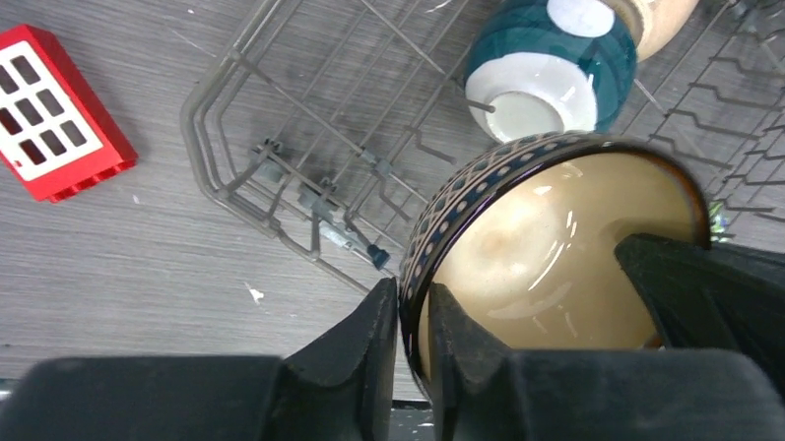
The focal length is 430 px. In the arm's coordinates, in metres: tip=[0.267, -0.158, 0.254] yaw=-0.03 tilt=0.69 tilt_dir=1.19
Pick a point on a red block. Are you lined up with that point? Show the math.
Red block: at (65, 147)
Spot straight below the gripper: (338, 197)
Error right in the image ~ -0.186 m
Error up in the image ~ 0.044 m
Image right, in the arm's axes = (cos(yaw), sin(yaw)) = (cos(-0.03), sin(-0.03)) = (1.000, -0.030)
Image up, in the arm's axes = (-sin(yaw), cos(yaw)) = (0.030, 1.000)
Move = error right * image right + error up * image up = -0.186 * (1.000, -0.030) + 0.044 * (0.030, 1.000) = (-0.185, 0.050) m
Target = tip + move = (0.267, -0.158) + (-0.185, 0.050) = (0.082, -0.108) m
Length of the move = sqrt((-0.185)**2 + 0.050**2) = 0.192 m
Lined up (within 0.02 m)? 0.192 >= 0.02, so no
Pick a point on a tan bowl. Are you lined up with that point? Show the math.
Tan bowl: at (526, 266)
Spot straight below the gripper: (338, 197)
Error right in the image ~ 0.058 m
Error up in the image ~ -0.003 m
Image right, in the arm's axes = (cos(yaw), sin(yaw)) = (cos(-0.03), sin(-0.03)) = (1.000, -0.030)
Image up, in the arm's axes = (-sin(yaw), cos(yaw)) = (0.030, 1.000)
Move = error right * image right + error up * image up = 0.058 * (1.000, -0.030) + (-0.003) * (0.030, 1.000) = (0.058, -0.005) m
Target = tip + move = (0.267, -0.158) + (0.058, -0.005) = (0.325, -0.163) m
Length of the move = sqrt(0.058**2 + (-0.005)**2) = 0.058 m
Lined up (within 0.02 m)? 0.058 >= 0.02, so no
